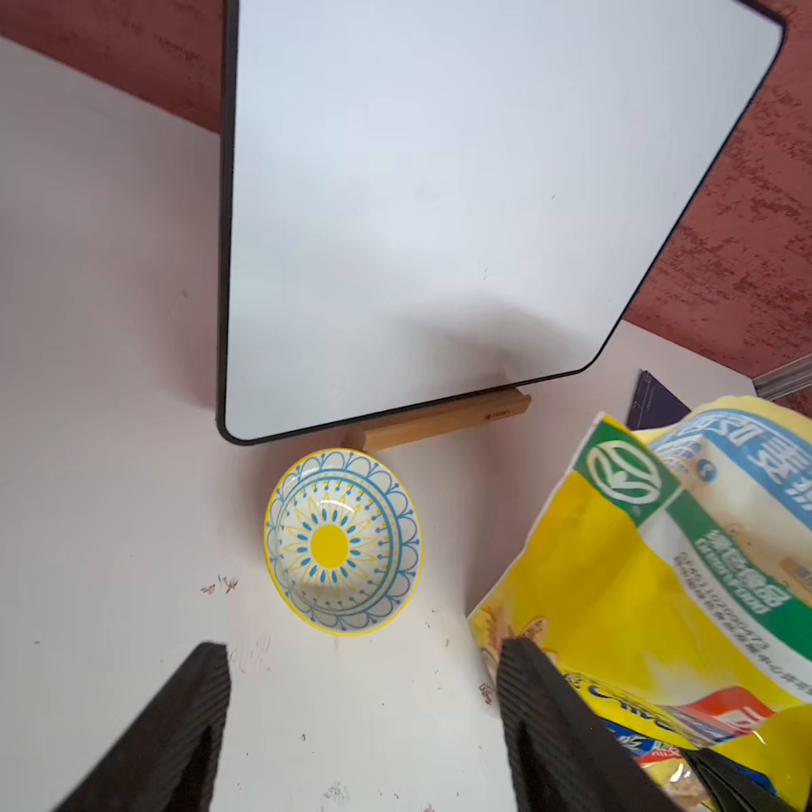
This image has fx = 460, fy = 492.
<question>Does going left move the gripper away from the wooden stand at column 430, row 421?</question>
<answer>yes</answer>
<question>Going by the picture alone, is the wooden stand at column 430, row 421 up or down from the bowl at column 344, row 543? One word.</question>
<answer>up</answer>
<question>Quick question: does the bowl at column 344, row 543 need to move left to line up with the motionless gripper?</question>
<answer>no</answer>
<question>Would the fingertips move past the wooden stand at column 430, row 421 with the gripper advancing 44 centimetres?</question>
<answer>yes</answer>
